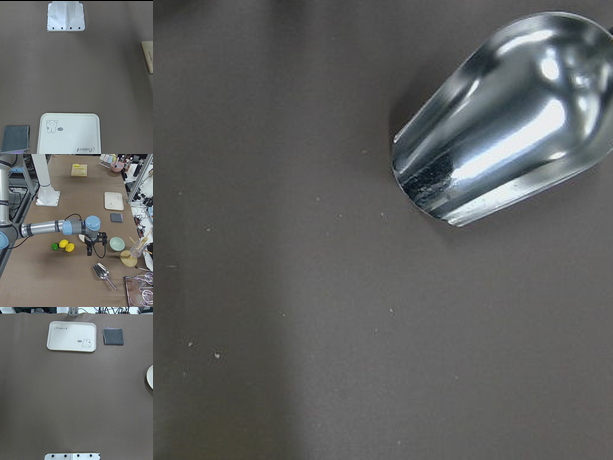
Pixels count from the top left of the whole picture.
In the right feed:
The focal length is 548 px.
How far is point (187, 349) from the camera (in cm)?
36.1
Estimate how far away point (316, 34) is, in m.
0.361
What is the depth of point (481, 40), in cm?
35.9
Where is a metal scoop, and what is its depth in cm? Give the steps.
Location: (513, 118)
Opposite edges: (522, 18), (594, 164)
Size in the image = √((594 − 522)² + (164 − 18)²) = 163 px
Physical size ≈ 9.6 cm
Depth = focal length × physical size ÷ size in the image = 548 × 9.6 ÷ 163 = 32.3 cm
